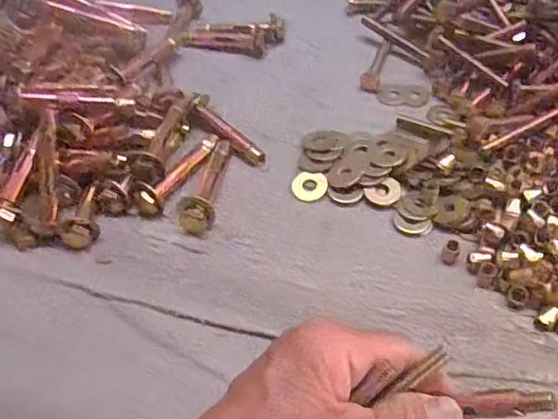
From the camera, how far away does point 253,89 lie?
39.4 centimetres

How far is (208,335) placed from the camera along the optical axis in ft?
0.924

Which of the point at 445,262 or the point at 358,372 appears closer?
the point at 358,372

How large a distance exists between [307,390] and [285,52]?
0.284m

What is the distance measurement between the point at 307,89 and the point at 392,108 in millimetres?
58

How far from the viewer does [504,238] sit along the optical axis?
0.293 meters

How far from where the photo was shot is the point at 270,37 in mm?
417

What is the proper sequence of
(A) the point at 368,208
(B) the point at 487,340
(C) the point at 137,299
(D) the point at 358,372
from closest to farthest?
(D) the point at 358,372, (B) the point at 487,340, (C) the point at 137,299, (A) the point at 368,208

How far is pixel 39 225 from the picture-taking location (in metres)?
0.317

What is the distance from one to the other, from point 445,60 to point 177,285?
0.739 ft

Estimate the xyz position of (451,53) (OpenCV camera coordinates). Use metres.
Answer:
(0.113, -0.102, 0.377)

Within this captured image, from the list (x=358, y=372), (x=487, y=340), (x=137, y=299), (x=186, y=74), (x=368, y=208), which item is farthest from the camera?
(x=186, y=74)

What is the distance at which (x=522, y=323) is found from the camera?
271mm

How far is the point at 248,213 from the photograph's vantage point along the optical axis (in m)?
0.330

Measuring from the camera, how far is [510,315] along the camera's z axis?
27.5 centimetres

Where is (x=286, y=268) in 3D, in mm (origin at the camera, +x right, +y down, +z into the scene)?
(4, 31, 305)

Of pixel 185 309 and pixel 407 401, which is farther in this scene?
pixel 185 309

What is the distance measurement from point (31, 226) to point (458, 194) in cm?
23.0

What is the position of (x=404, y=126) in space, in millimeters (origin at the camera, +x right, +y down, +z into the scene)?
(79, -52, 363)

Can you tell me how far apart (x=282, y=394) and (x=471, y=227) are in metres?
0.165

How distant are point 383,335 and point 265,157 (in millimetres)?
161

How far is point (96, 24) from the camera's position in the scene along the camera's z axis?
407 millimetres

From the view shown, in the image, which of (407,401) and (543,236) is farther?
(543,236)
